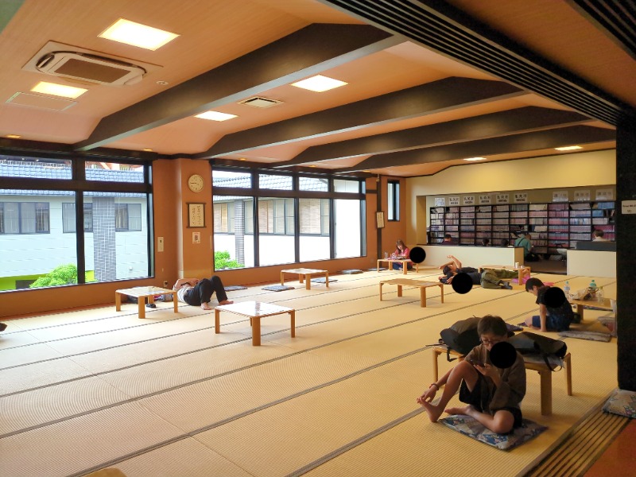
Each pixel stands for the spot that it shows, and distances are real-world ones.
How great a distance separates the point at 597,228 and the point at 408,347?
8.96 metres

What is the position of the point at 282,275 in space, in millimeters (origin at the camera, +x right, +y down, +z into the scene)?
(-690, 721, 8938)

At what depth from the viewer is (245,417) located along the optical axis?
119 inches

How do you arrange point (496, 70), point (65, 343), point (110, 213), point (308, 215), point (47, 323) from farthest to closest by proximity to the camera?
point (308, 215), point (110, 213), point (47, 323), point (65, 343), point (496, 70)

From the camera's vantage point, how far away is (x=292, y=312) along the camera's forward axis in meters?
5.07

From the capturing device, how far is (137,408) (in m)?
3.21

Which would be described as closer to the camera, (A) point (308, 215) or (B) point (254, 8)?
(B) point (254, 8)

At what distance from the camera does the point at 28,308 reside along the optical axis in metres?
6.66

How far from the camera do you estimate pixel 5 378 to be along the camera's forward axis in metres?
3.84

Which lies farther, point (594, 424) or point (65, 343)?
point (65, 343)

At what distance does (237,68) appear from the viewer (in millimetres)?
3936

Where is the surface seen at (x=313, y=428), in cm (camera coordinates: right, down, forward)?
(-3, 118, 285)

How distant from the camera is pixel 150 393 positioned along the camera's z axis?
348cm

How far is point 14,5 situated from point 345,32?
73.5 inches

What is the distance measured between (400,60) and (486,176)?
26.7 ft

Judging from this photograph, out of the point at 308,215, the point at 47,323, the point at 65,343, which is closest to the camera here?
the point at 65,343

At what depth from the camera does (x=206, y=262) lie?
8.62 meters

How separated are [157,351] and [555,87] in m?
4.08

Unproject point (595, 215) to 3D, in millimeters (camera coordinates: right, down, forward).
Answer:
(6794, -554, 11203)

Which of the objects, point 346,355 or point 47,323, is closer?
point 346,355

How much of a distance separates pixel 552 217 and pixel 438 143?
6838mm

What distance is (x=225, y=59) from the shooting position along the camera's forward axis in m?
3.96

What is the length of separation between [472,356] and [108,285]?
6.46 meters
